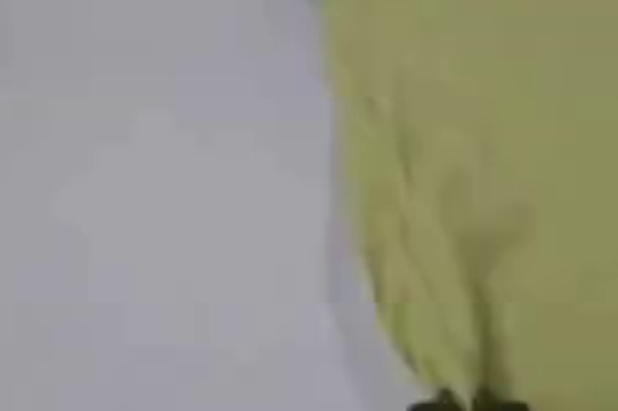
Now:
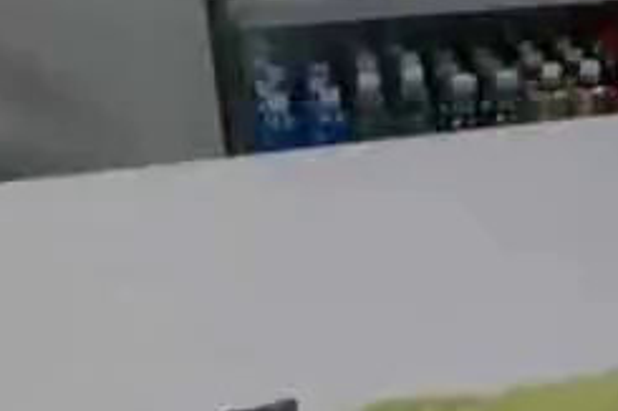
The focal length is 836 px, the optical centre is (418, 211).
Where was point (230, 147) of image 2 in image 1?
hidden
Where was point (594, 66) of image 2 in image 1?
out of view
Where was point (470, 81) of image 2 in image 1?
out of view
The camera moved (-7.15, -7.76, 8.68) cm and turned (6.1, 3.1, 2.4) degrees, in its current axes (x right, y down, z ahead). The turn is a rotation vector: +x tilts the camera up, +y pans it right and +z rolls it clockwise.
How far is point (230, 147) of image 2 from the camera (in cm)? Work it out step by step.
Same point in image 1: hidden, so can't triangulate
Estimated depth ~ 117.0 cm
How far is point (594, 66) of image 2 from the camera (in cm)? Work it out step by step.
Same point in image 1: out of view, so can't triangulate
Estimated depth ~ 133.4 cm
